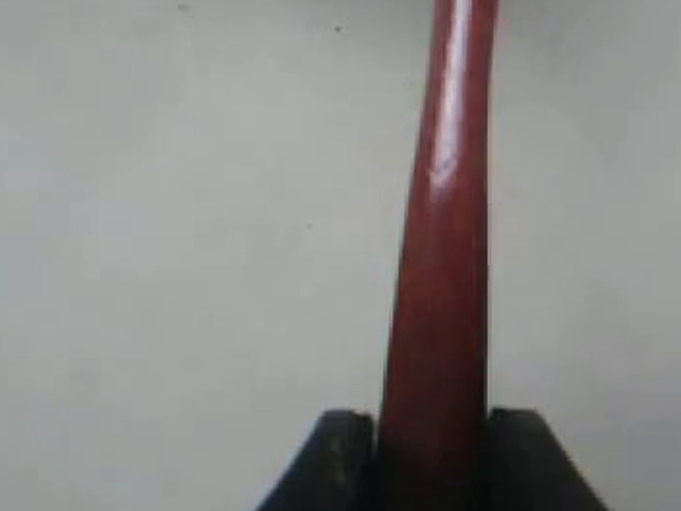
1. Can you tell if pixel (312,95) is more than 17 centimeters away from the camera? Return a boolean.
True
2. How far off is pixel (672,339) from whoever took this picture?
32.9 centimeters.
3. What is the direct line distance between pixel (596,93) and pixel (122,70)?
13.5 centimeters.
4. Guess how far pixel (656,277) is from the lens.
31.4 centimeters.
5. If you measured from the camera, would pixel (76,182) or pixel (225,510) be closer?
Pixel (76,182).
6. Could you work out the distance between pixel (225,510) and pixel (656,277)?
15.7 centimeters.
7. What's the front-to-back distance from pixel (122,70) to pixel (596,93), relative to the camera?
5.0 centimeters.
